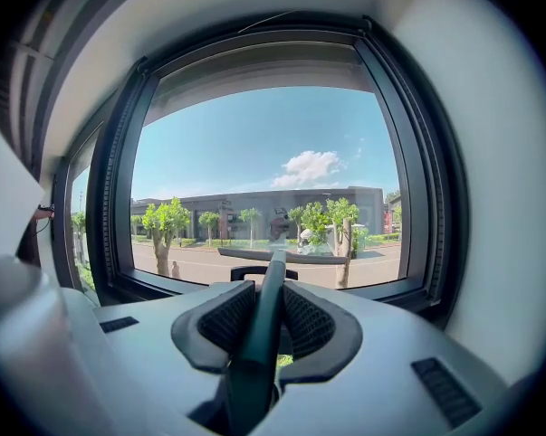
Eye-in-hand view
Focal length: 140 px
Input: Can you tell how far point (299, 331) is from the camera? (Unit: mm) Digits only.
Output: 79
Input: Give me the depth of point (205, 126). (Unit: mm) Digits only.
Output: 490
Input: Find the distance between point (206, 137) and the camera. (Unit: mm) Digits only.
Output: 494
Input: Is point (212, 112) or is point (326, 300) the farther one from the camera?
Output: point (212, 112)
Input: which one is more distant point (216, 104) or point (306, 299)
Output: point (216, 104)
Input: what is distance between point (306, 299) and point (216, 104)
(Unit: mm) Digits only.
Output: 733
